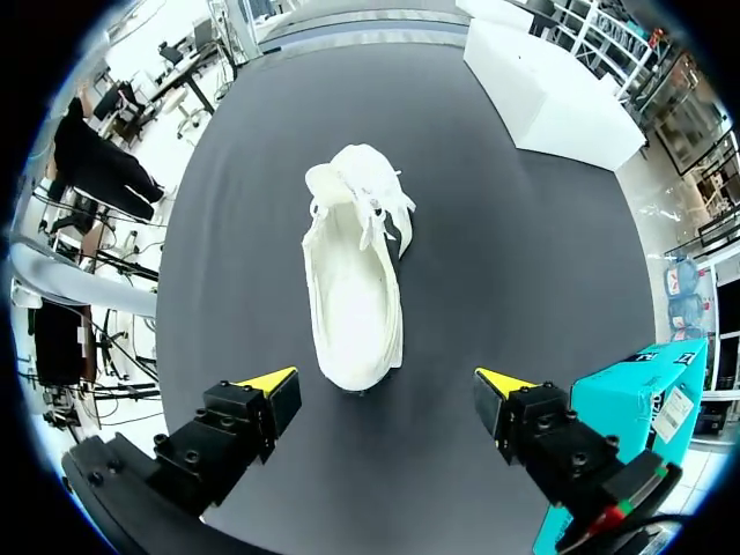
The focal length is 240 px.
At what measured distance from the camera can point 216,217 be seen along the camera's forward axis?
0.32m

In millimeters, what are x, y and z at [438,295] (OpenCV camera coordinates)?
(62, 13, 287)

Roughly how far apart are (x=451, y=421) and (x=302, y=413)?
0.18 metres

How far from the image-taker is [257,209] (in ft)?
1.04

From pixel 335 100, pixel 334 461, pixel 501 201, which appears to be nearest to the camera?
pixel 334 461

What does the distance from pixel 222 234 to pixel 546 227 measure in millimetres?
499

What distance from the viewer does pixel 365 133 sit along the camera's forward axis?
343 millimetres

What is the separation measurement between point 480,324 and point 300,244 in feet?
0.82

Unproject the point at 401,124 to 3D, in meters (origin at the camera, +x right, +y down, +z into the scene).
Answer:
(0.024, -0.271, 0.346)

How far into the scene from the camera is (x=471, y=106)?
0.36 meters

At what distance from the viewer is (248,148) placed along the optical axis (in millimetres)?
350

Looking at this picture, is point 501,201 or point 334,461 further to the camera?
point 501,201

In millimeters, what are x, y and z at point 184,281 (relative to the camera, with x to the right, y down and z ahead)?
(-337, -5, 299)

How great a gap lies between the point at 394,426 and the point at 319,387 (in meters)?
0.10

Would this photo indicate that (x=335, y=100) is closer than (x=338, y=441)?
No

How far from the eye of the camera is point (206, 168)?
0.35 meters

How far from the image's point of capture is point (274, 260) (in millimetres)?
300

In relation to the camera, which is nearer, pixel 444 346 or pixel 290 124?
pixel 444 346

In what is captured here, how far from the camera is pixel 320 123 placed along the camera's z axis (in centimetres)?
35.3

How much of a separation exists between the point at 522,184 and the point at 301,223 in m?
0.34

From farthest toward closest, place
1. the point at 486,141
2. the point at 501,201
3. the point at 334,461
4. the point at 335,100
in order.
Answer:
the point at 335,100, the point at 486,141, the point at 501,201, the point at 334,461

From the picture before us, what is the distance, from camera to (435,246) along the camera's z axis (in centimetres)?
29.9

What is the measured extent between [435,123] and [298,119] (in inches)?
9.91
